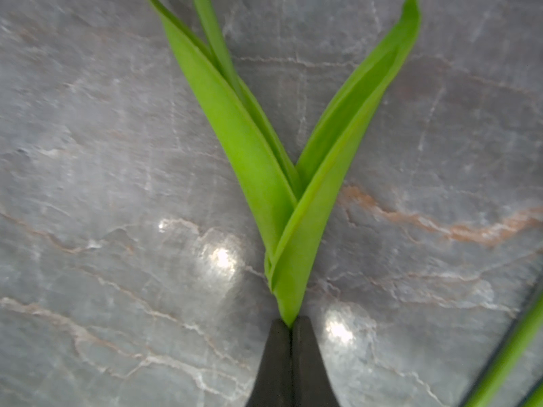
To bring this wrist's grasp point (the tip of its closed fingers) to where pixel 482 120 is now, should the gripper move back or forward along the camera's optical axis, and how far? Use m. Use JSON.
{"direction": "back", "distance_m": 0.017}

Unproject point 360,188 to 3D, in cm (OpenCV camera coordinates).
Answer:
(3.5, -0.6, 8.7)

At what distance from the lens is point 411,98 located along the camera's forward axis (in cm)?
8.0

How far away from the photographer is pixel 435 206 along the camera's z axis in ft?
0.280

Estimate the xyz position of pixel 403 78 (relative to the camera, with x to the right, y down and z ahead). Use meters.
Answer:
(0.048, -0.042, 0.079)

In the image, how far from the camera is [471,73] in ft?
0.251

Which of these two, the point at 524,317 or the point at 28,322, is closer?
the point at 524,317

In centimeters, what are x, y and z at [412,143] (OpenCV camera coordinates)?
(5.3, -2.1, 8.2)

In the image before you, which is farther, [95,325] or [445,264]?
[95,325]

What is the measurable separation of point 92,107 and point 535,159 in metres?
0.169

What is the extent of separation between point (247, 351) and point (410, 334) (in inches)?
2.82

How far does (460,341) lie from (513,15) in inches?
4.63

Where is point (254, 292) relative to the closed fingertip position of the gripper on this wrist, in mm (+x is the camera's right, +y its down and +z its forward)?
(-13, -14, 3)

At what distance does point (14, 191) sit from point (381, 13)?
0.158m

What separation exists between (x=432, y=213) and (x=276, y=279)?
0.066 m

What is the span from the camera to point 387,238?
8.9 centimetres

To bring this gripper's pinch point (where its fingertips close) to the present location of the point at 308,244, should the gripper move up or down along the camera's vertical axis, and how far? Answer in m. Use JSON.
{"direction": "up", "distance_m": 0.034}

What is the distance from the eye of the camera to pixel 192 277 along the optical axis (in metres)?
0.100

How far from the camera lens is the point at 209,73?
0.263ft

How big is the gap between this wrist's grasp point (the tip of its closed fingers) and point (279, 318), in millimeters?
5

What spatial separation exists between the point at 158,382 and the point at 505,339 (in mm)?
155

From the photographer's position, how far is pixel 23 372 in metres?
0.117

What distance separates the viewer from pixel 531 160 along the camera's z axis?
7.9 cm

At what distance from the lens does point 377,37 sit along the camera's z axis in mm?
78
